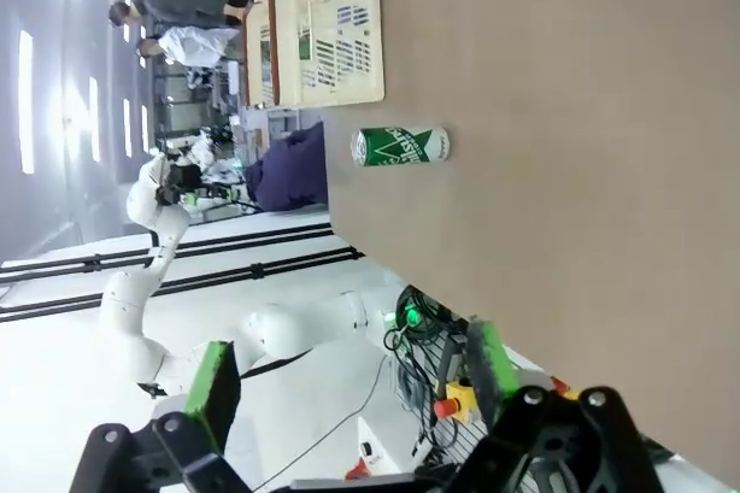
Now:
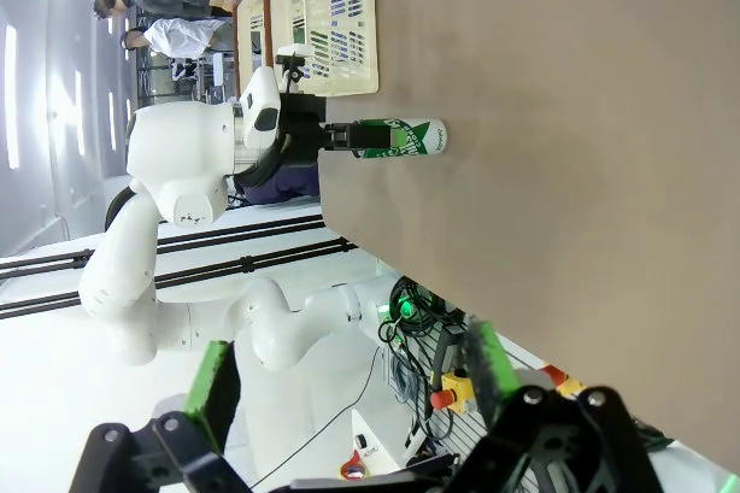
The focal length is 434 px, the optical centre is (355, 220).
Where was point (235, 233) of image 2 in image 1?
[246, 239]
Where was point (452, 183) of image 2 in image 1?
[454, 191]
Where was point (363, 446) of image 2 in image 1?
[368, 454]
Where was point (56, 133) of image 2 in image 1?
[70, 139]
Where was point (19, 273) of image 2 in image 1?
[30, 275]
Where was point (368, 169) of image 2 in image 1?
[372, 177]
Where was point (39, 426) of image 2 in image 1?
[46, 427]
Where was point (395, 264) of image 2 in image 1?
[401, 272]
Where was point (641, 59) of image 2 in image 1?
[638, 62]
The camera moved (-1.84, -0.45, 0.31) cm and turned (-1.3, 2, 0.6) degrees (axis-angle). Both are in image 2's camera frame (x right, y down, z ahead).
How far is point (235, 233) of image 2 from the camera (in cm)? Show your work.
Same point in image 1: (246, 239)
Lens distortion: small
With the camera's turn undone = (246, 239) rotated by (1.3, -2, -0.6) degrees = (230, 231)
Shift in x = 230 − 235 = -5 px, too small to triangulate
Depth by eye ≈ 163.4 cm
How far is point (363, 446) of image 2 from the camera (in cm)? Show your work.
Same point in image 1: (368, 454)
Lens distortion: too large to triangulate
Depth by eye ≈ 123.4 cm
